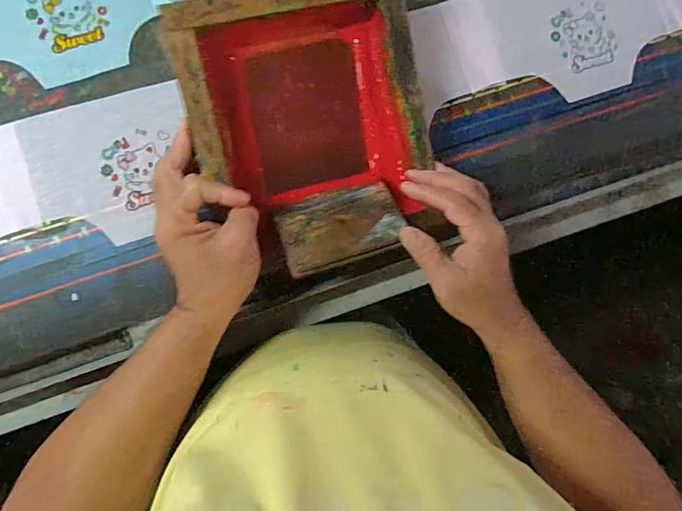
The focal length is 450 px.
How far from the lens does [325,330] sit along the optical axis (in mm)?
472

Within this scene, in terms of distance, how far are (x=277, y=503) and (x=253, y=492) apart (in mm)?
20

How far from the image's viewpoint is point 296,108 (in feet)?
1.56

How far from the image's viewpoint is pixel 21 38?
0.47 m

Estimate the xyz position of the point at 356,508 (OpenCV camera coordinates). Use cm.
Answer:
(1.0, 16.0, 29.8)

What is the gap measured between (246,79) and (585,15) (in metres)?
0.42

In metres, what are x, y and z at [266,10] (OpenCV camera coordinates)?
(-0.068, -0.226, 0.405)

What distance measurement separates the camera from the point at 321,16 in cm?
44.7

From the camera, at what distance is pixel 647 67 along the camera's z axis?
54.8 centimetres

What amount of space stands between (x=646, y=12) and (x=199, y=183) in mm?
581

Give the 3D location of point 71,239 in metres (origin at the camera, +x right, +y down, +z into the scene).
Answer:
(-0.287, -0.018, 0.482)

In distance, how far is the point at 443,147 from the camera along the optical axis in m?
0.52

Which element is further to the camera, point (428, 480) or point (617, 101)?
point (617, 101)

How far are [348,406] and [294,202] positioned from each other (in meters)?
0.20

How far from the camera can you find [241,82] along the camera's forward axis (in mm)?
448

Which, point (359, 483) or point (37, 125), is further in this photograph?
point (37, 125)

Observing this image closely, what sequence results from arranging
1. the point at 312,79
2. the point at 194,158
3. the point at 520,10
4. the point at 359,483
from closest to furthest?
the point at 359,483 → the point at 194,158 → the point at 312,79 → the point at 520,10

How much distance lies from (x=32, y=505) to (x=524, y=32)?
675 millimetres

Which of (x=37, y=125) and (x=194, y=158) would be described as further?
(x=37, y=125)

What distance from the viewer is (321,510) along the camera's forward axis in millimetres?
295

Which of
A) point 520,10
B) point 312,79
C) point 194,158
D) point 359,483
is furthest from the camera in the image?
point 520,10

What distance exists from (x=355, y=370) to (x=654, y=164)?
455 mm

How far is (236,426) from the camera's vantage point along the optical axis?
0.37 meters
